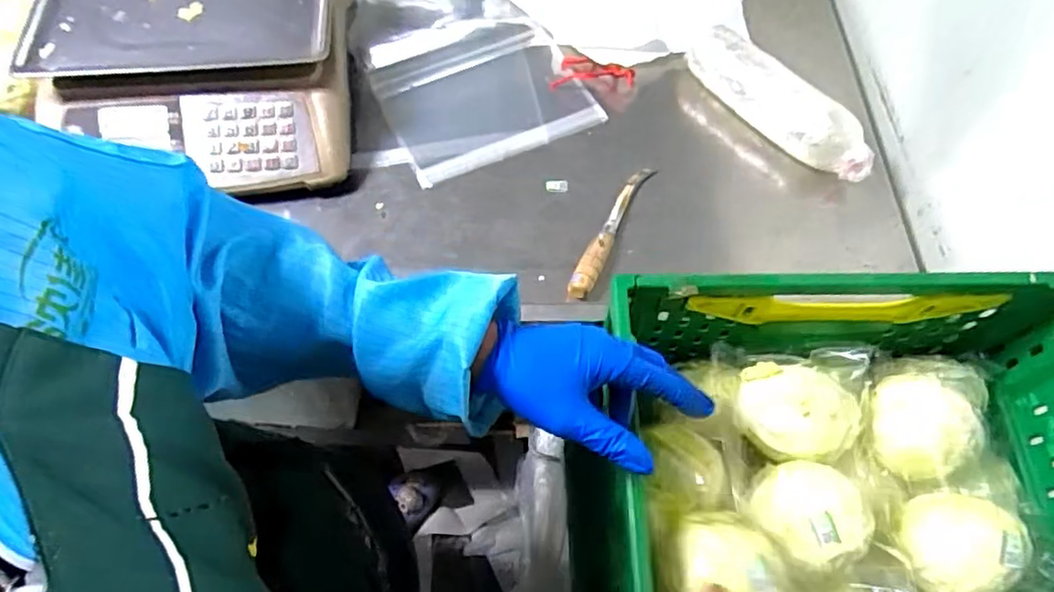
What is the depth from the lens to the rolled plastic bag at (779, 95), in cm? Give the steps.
Edges: (693, 43), (871, 172)
Actual size across the view ~ 26.2 cm
Size in the image = sqrt((871 - 693)**2 + (172 - 43)**2) = 220 px
Focal length ~ 630 px
Depth = focal length * actual size / size in the image = 630 * 26.2 / 220 = 75.0 cm
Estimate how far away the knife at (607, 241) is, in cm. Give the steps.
Edges: (645, 169), (572, 301)
Actual size across the view ~ 16.8 cm
Size in the image = sqrt((645 - 572)**2 + (301 - 169)**2) = 151 px
Depth = focal length * actual size / size in the image = 630 * 16.8 / 151 = 70.1 cm
